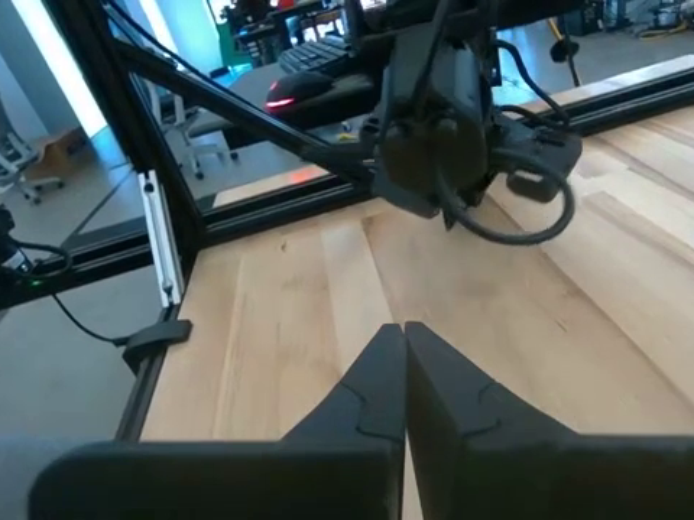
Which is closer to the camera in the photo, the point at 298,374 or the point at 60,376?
the point at 298,374

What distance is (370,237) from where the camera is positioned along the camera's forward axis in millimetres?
482

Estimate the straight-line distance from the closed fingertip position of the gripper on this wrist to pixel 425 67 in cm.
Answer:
18.2

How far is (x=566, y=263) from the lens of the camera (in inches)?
14.30

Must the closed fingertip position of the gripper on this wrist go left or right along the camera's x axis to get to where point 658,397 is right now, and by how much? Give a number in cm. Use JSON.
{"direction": "right", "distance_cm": 15.5}

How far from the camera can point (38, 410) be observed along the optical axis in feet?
5.402

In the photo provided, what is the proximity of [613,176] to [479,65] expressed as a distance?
0.258m

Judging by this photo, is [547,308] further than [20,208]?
No

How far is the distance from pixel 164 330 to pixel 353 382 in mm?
387

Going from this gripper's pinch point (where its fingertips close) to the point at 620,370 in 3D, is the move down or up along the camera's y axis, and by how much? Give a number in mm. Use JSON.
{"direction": "down", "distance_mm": 45}

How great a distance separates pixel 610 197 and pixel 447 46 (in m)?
0.256

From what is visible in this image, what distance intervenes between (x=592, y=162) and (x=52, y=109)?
16.888 feet

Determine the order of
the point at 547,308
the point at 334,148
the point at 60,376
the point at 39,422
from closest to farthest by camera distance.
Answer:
1. the point at 547,308
2. the point at 334,148
3. the point at 39,422
4. the point at 60,376

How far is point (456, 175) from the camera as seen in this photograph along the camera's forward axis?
27.8 centimetres

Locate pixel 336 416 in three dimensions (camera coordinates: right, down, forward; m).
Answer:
(-0.001, 0.021, 0.063)

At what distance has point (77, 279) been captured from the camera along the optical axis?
0.566 meters

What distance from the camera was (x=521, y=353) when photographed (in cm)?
29.9

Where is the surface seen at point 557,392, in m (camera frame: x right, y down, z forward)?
(0.122, 0.077, 0.267)

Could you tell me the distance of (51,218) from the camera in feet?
11.905

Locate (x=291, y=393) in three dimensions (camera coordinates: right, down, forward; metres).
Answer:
(-0.038, 0.092, 0.324)

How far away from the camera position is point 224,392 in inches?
13.55

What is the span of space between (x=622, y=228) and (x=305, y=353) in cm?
27.8

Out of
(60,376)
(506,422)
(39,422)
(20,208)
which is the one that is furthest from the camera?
(20,208)

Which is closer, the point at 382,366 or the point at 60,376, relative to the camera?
the point at 382,366

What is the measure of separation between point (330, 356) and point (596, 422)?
0.178 m

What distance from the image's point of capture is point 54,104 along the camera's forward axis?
174.75 inches

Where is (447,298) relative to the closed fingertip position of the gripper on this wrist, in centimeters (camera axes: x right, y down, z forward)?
(6.6, 1.1, 25.8)
